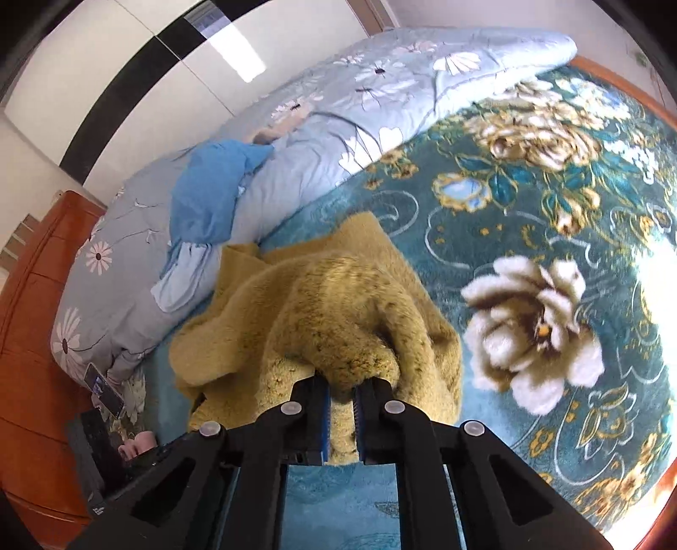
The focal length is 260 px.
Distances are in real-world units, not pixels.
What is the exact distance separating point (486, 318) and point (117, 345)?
0.788 metres

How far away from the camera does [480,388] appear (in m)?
0.202

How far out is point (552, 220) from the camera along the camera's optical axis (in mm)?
219

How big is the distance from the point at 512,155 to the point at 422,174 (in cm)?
14.6

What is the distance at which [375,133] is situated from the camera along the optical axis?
0.383 metres

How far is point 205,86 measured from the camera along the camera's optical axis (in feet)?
3.398

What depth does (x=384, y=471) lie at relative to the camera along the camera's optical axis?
8.18 inches

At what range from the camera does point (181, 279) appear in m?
0.471

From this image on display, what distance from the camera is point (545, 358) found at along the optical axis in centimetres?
17.8

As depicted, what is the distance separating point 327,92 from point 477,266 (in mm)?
693

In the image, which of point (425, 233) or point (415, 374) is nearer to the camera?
point (415, 374)

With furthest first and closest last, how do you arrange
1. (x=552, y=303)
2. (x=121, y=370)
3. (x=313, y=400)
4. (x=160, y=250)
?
(x=160, y=250), (x=121, y=370), (x=552, y=303), (x=313, y=400)

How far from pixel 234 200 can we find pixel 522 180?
50.2 cm

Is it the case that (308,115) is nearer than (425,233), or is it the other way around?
(425,233)

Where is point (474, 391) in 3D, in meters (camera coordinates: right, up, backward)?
(0.127, -0.094, -0.204)

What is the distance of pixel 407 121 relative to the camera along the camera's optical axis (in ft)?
1.203

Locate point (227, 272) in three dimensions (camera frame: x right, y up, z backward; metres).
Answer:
(-0.186, 0.031, -0.412)
